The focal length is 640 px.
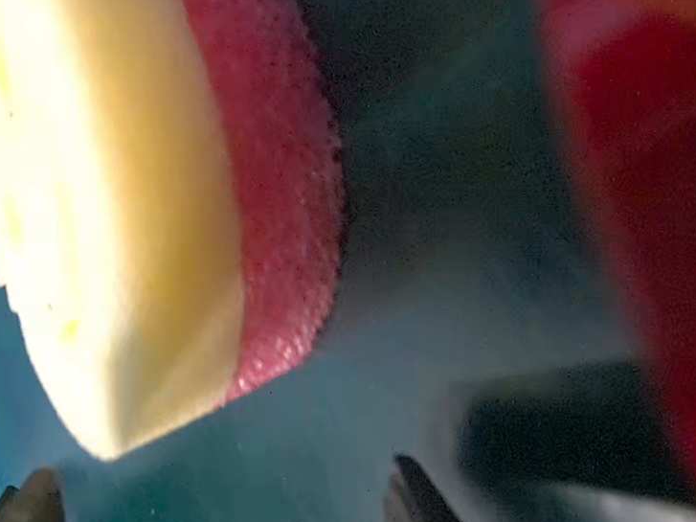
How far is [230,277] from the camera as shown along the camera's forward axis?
92mm

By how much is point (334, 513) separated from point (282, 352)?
0.148 feet

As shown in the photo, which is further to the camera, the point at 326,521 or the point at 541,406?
the point at 326,521

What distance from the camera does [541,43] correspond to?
0.241 feet

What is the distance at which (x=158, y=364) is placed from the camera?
9.3cm

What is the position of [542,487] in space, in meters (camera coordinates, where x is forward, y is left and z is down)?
(0.097, -0.023, 0.026)

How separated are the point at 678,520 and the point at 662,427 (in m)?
0.010

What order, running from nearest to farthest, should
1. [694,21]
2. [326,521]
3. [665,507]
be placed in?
[694,21]
[665,507]
[326,521]

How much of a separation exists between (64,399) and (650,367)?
96 mm

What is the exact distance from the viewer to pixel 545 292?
3.38 inches

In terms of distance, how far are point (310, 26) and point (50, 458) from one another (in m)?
0.384

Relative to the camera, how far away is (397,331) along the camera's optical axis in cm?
10.9

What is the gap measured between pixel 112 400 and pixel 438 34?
6.8 centimetres

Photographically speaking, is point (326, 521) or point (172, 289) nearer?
point (172, 289)

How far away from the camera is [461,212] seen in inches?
3.54

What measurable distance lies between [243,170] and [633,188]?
4.5 centimetres

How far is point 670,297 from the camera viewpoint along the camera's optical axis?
0.244 feet

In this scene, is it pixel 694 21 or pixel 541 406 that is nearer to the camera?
pixel 694 21

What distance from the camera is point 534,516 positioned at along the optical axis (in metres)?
0.100

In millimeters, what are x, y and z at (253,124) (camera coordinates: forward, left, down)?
(88, 13, -18)

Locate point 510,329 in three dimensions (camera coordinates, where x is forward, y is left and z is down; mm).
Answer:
(92, -20, 7)

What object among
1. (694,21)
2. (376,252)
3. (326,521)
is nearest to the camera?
(694,21)

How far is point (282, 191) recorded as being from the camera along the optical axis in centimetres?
9.3
